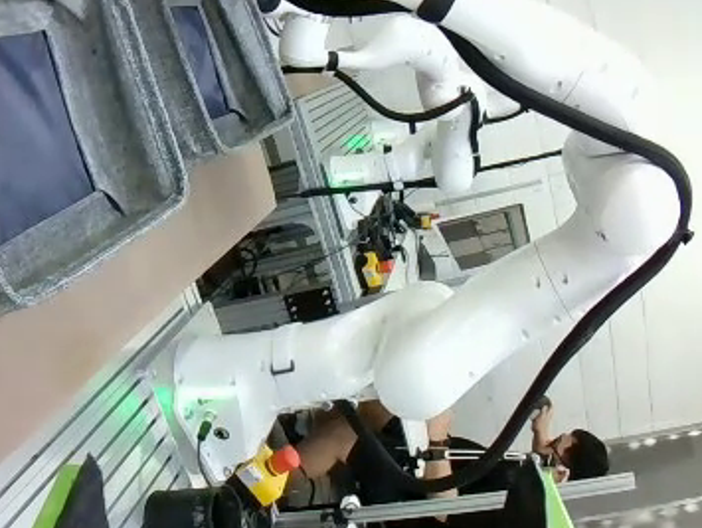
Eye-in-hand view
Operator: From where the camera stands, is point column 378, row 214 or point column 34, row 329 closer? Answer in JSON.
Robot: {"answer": "point column 34, row 329"}
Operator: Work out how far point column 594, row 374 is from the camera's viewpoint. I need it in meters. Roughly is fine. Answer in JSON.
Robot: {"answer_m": 4.1}
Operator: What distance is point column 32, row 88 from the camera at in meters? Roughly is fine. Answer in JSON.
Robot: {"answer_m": 0.5}
